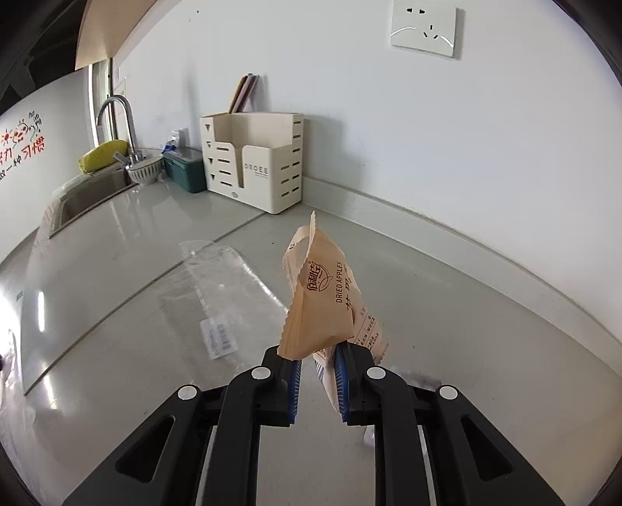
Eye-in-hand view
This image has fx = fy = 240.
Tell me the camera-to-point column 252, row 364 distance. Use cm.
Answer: 19.9
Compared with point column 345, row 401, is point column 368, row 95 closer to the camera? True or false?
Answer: False
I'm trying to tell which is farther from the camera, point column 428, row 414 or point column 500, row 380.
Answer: point column 500, row 380
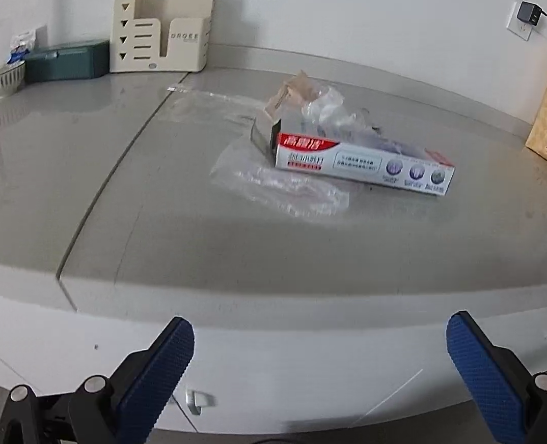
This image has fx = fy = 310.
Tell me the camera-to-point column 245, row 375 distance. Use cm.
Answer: 34.4
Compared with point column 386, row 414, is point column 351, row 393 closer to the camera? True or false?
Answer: True
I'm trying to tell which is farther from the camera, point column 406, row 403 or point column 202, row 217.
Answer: point column 406, row 403
